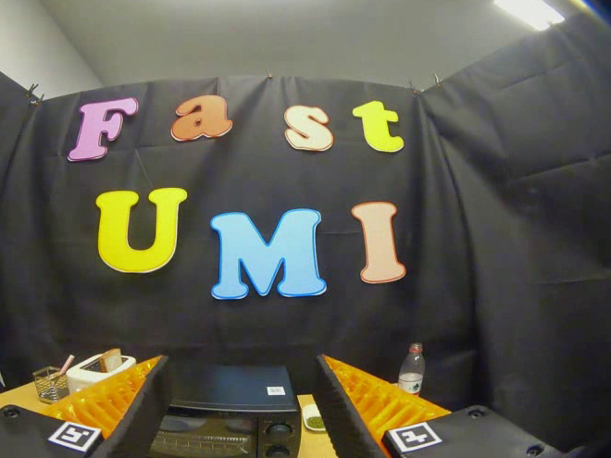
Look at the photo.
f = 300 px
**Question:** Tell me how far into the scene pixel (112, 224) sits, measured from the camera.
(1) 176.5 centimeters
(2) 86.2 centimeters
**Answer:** 2

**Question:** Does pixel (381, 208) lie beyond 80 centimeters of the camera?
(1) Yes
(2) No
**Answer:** 1

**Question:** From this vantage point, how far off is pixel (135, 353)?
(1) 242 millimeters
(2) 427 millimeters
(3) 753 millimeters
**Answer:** 3

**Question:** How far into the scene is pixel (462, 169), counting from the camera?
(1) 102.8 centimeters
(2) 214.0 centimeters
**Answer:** 1

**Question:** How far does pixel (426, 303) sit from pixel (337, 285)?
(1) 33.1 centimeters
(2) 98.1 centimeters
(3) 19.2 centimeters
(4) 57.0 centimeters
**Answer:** 1

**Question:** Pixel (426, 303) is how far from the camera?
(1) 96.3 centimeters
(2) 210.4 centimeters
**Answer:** 1

